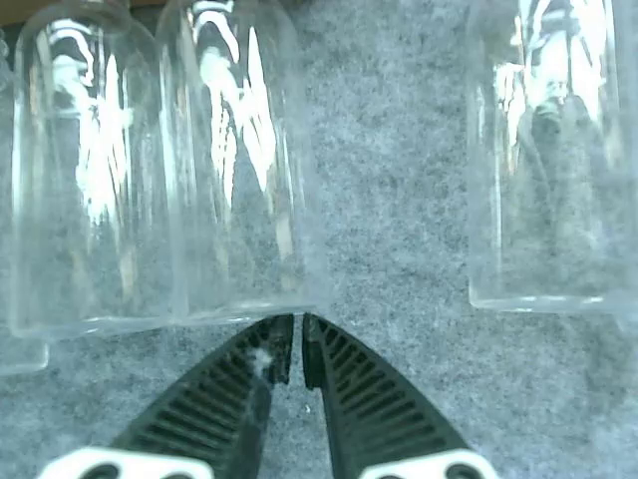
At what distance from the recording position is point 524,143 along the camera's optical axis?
0.14m

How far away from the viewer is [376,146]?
0.476 ft

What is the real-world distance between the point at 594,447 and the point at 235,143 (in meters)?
0.14

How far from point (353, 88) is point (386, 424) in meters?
0.10

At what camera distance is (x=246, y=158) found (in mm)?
146

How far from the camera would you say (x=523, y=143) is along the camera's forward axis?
14.2 cm

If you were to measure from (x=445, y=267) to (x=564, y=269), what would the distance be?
0.04 m

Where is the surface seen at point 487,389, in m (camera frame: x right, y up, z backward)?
(0.046, -0.043, -0.131)

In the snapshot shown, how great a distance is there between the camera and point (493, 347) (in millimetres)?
132

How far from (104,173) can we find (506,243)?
127mm

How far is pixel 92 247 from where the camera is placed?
5.77 inches

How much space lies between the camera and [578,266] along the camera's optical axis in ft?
0.44

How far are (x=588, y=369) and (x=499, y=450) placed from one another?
34mm

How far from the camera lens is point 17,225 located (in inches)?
5.82

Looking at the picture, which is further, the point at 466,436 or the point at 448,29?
the point at 448,29

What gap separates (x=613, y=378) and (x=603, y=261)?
34 millimetres

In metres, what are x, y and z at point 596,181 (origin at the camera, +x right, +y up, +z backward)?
(0.081, 0.018, -0.138)

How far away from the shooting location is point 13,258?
14.8 centimetres

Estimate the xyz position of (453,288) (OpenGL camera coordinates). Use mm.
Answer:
(37, -15, -136)
